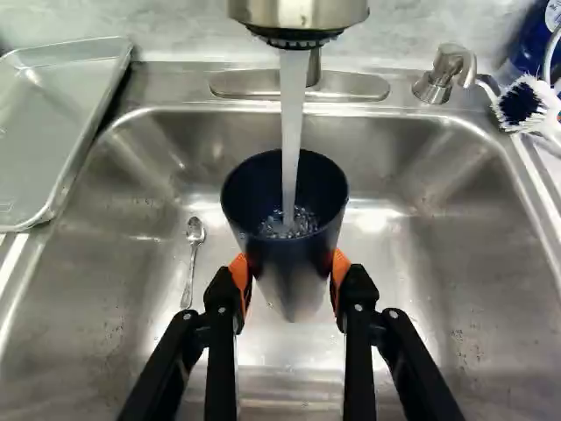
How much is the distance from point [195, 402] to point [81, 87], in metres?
0.499
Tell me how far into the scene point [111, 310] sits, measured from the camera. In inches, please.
11.8
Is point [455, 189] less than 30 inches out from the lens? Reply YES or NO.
YES
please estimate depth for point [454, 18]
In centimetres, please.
28.8
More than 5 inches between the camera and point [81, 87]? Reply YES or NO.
YES
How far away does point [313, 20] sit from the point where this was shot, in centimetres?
6.2
